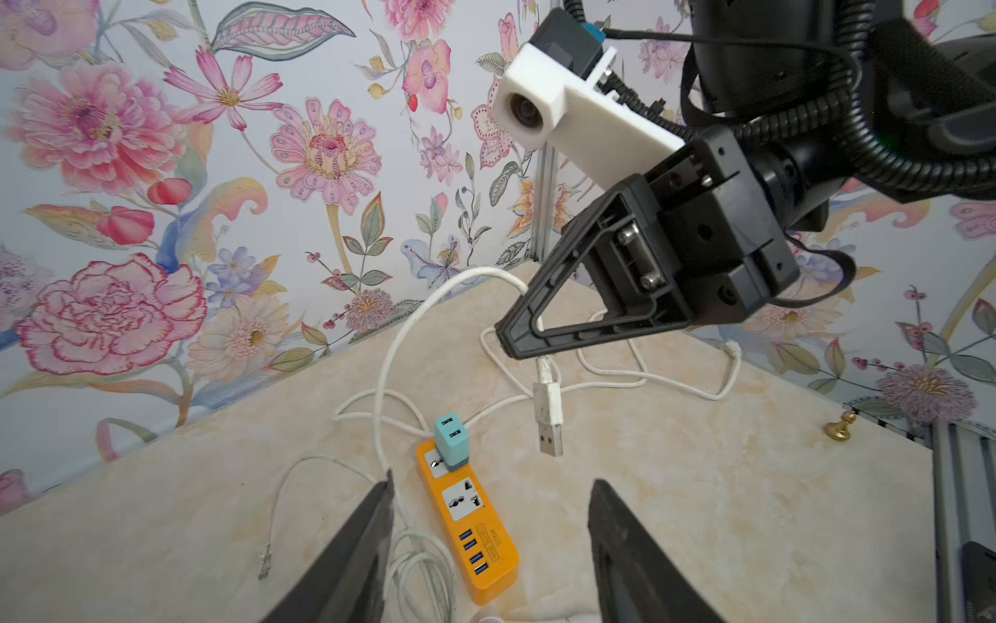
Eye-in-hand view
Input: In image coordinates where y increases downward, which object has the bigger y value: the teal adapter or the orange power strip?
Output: The orange power strip.
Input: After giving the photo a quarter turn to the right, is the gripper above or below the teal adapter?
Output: Below.
